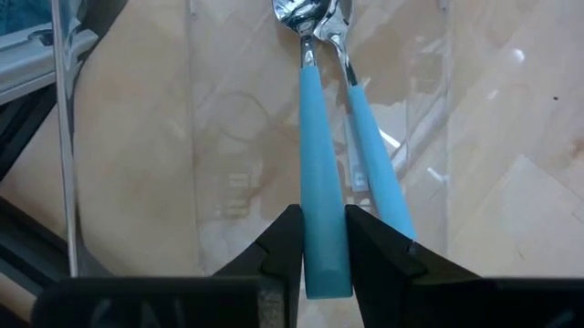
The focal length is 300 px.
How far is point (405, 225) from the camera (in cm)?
15.6
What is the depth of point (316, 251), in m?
0.09
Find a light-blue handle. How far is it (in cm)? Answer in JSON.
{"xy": [327, 269], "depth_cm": 8.3}
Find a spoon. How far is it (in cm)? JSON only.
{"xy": [331, 30], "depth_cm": 16.1}
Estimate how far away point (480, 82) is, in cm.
16.8
